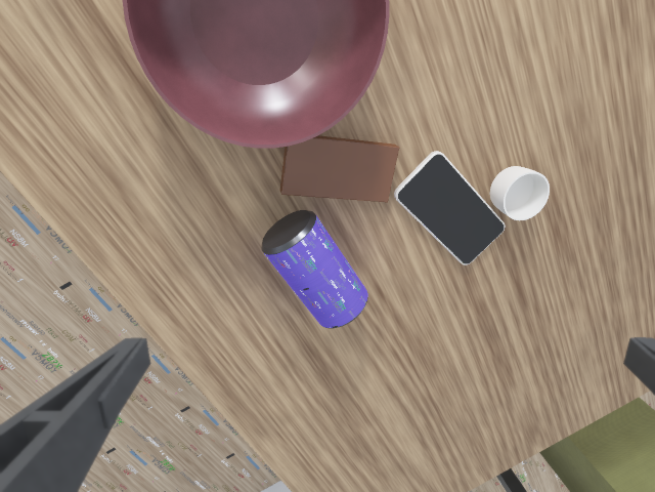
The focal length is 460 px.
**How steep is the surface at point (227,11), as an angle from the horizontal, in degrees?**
0

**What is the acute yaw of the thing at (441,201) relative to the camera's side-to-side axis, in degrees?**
45

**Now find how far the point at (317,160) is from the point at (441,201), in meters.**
0.157

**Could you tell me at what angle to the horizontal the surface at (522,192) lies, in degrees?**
0

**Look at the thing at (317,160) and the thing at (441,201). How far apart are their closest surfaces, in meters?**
0.011

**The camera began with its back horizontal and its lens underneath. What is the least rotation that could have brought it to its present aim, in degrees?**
29

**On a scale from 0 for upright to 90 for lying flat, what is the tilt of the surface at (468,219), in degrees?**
90

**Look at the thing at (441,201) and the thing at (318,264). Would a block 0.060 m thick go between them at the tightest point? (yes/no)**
Yes

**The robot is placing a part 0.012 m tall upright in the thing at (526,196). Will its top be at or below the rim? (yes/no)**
Yes

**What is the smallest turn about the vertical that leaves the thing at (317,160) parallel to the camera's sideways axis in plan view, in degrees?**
9

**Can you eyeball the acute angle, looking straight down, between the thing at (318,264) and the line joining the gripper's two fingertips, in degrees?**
60

